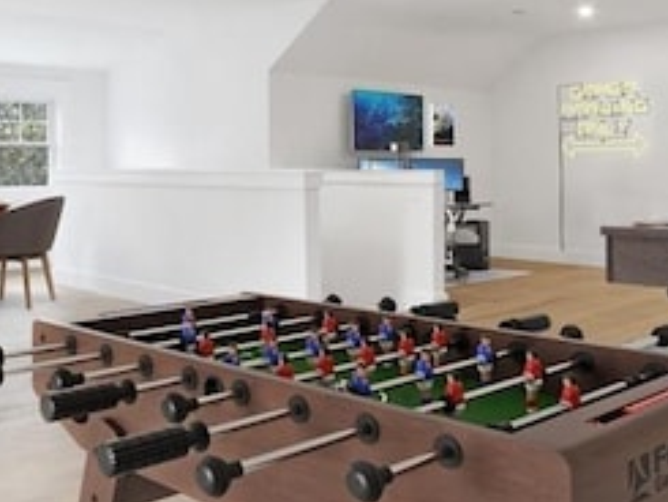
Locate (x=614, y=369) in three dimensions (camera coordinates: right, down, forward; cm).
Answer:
(49, 20, 151)

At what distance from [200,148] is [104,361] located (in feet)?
22.0

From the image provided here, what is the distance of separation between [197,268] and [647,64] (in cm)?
464

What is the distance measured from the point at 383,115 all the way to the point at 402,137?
31 cm

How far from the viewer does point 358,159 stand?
824 cm

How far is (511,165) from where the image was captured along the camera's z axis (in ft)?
30.3

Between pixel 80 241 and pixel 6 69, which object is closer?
pixel 80 241

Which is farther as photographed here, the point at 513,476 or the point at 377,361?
the point at 377,361

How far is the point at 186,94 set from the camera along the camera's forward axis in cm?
837

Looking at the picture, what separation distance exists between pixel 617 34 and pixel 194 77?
4.08 meters

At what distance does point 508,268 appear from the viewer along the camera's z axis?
848 cm

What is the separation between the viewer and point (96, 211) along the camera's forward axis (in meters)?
7.47

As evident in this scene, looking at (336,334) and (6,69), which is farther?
(6,69)

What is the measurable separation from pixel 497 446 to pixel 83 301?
6.27 m

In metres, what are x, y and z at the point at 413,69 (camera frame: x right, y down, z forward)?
(0.79, -1.79, 8.40)

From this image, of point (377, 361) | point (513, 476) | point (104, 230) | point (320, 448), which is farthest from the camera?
point (104, 230)

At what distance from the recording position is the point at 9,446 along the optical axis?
337 centimetres

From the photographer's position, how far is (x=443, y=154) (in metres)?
8.83

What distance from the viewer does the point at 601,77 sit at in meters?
8.36

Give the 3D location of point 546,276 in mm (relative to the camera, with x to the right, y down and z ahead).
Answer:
(1931, 219, 7820)

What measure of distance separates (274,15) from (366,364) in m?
5.98

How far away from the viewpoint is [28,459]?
3.22m

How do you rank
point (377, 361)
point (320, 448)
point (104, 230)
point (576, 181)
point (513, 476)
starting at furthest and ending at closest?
point (576, 181), point (104, 230), point (377, 361), point (320, 448), point (513, 476)
